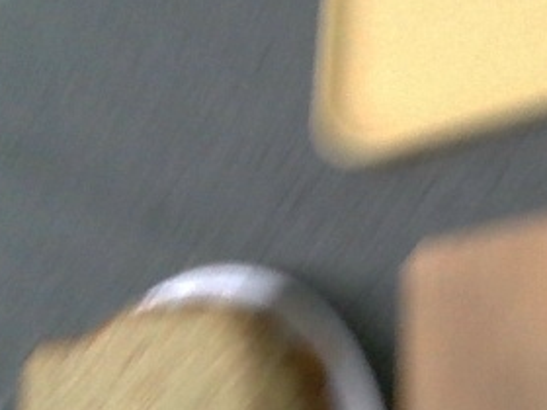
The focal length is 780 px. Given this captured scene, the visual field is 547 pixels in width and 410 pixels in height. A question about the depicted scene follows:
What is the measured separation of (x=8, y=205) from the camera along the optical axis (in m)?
0.542

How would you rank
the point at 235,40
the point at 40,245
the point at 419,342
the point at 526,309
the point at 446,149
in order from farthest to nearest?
the point at 40,245, the point at 235,40, the point at 446,149, the point at 419,342, the point at 526,309

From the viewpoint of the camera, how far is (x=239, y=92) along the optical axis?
1.341 ft

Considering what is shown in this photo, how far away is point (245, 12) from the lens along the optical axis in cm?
43.1

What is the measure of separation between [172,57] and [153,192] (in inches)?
3.41

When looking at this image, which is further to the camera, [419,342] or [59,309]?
[59,309]

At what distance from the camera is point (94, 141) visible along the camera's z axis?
1.623ft

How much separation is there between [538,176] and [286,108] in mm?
147

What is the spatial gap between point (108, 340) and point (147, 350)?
0.077 feet

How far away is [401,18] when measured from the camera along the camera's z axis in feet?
1.114

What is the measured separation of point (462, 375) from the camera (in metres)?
0.239

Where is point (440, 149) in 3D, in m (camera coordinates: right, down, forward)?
(0.065, -0.021, 0.300)

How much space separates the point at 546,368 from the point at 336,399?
0.069 m

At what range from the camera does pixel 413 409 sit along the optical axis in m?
0.248

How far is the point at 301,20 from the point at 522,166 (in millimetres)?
165

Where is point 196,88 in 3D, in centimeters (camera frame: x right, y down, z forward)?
(-4.1, -6.3, 43.7)

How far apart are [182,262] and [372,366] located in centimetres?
13.8

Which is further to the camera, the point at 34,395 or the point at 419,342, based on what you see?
the point at 34,395

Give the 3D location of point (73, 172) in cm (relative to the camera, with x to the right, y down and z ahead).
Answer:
(-12.3, -1.9, 49.8)

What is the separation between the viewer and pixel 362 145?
12.50 inches

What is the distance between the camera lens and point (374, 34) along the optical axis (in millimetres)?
346

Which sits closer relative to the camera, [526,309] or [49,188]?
[526,309]

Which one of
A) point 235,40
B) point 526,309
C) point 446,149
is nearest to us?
point 526,309
